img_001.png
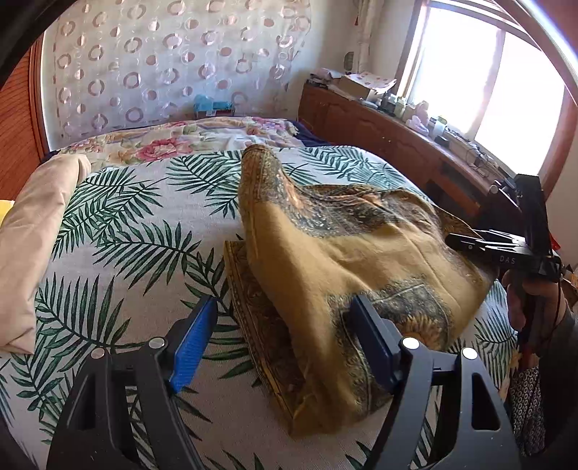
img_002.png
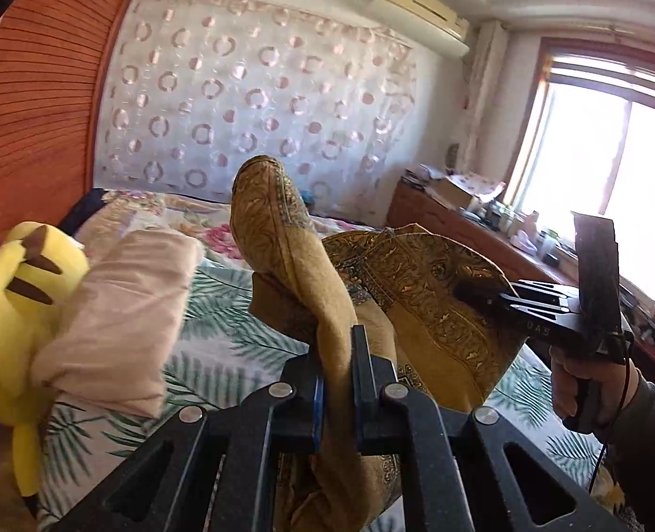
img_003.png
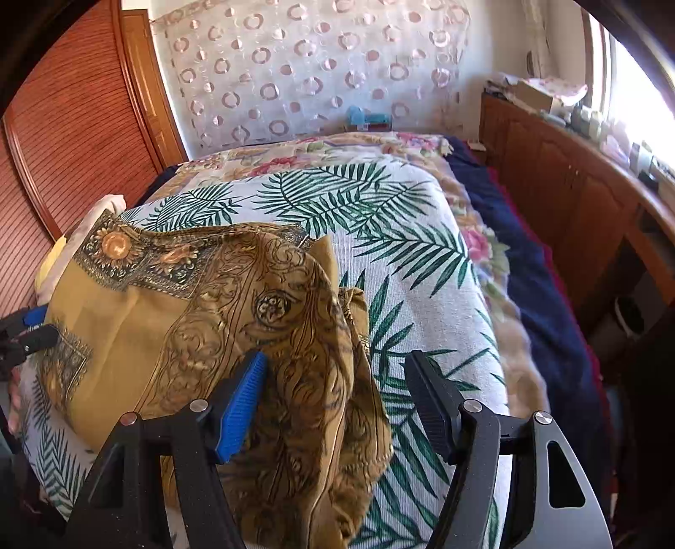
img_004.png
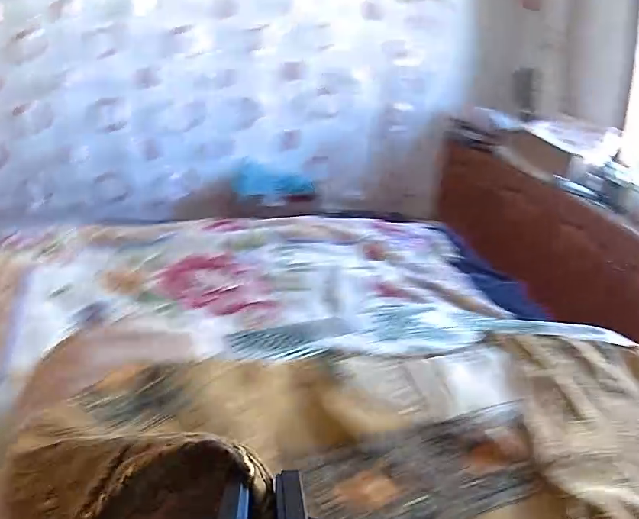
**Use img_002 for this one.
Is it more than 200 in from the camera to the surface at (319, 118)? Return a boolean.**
false

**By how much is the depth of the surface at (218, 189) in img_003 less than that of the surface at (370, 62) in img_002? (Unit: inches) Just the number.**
54.0

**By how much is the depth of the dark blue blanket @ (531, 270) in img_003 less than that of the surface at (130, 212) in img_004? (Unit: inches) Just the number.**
53.5

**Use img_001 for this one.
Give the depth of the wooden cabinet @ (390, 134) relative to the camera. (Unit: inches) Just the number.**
47.7

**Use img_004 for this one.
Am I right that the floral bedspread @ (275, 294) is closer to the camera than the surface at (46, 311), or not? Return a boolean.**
false

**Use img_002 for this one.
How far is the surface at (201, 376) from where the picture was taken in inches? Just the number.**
9.1

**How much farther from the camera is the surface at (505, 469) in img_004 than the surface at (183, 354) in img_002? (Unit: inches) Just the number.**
2.3

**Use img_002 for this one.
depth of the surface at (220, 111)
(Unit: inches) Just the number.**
63.7

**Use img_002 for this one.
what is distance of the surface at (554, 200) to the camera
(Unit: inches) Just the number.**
57.9

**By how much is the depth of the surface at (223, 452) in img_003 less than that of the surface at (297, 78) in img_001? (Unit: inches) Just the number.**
63.3

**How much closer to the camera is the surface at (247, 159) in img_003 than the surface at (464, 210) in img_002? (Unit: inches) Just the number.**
25.0

